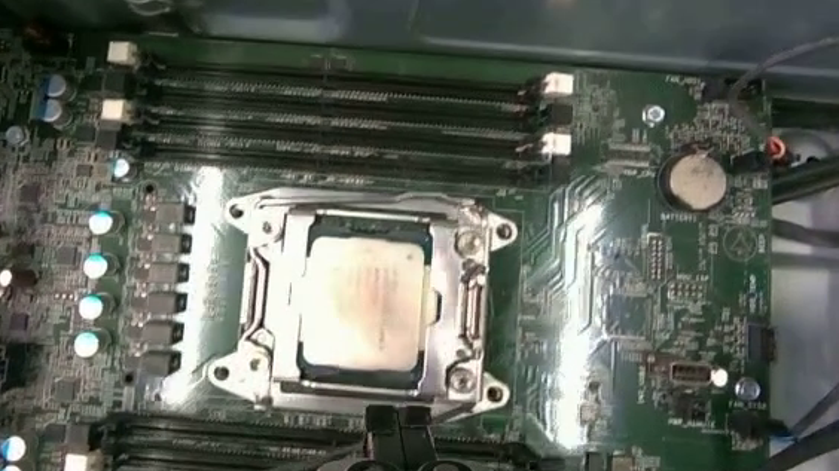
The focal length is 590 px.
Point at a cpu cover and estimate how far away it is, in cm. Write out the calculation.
Location: (469, 288)
Opposite edges: (349, 413), (362, 192)
Size in the image = sqrt((362 - 349)**2 + (413 - 192)**2) = 221 px
Physical size ~ 7.5 cm
Distance = focal length * physical size / size in the image = 590 * 7.5 / 221 = 20.0 cm
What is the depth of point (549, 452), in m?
0.20
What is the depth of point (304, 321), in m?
0.20
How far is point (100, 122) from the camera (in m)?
0.20
